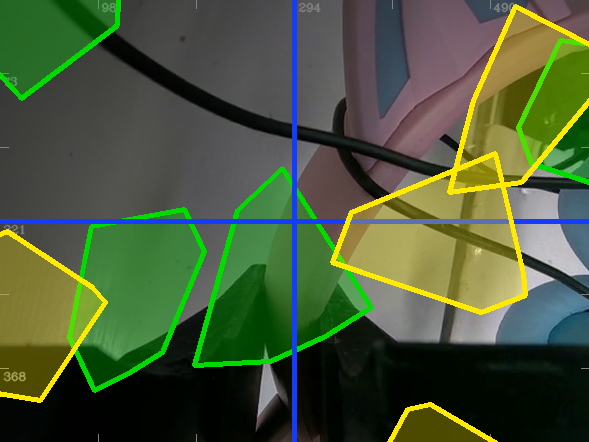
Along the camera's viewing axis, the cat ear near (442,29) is 3.3 inches out.
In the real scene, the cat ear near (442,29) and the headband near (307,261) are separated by 2.2 inches, point to point.
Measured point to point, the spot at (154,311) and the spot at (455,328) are 8.1 inches apart.
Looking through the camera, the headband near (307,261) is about 4.0 inches away.
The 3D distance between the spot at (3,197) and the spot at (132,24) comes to 4.8 inches.
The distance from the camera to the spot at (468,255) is 12.4 inches.
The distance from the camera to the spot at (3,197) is 9.2 inches.
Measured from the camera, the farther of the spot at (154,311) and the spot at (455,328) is the spot at (455,328).
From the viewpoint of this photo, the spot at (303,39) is 11.5 inches away.
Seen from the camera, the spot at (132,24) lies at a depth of 10.2 inches.
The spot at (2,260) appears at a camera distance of 9.1 inches.
